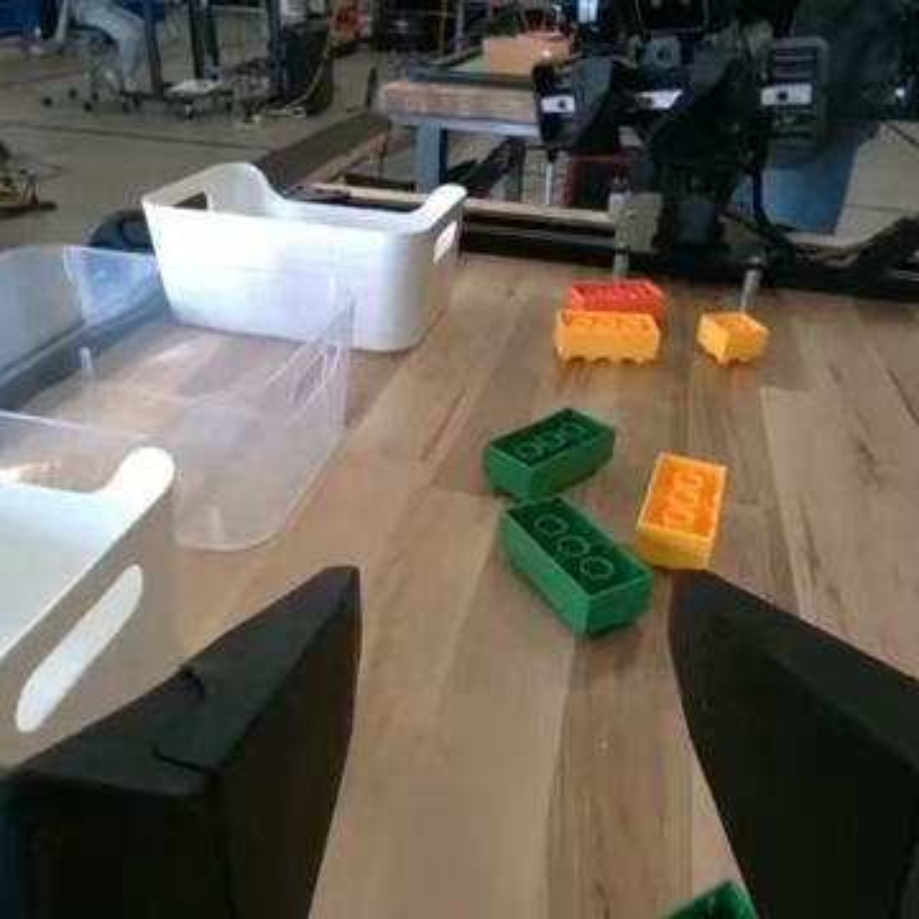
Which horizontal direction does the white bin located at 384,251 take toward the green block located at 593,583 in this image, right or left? right
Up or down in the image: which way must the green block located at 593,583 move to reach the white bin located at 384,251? up
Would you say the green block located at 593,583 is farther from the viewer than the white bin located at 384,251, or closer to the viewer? closer
